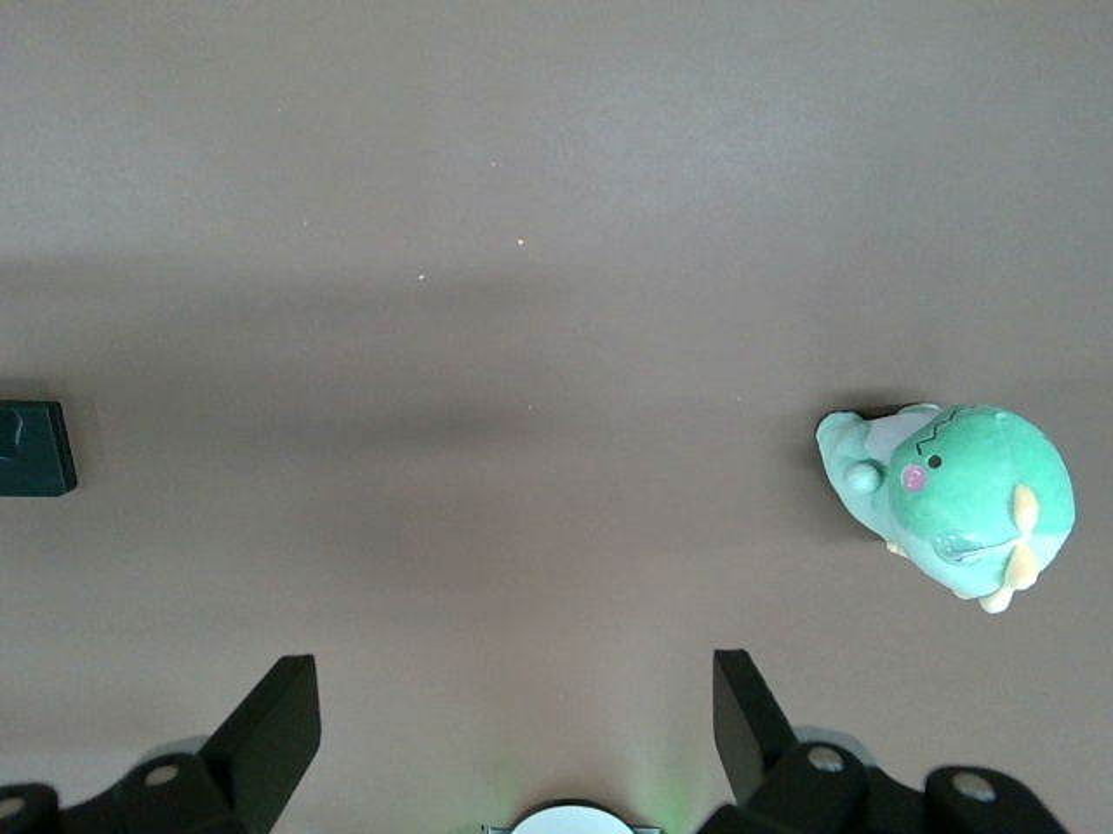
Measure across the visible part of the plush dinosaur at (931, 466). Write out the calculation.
Actual size: about 18.1 cm
Edges: (851, 412), (1056, 552)
Apparent size = sqrt((1056 - 851)^2 + (552 - 412)^2) = 248 px
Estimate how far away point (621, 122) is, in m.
0.498
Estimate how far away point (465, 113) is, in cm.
49.8
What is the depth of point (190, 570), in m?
0.620
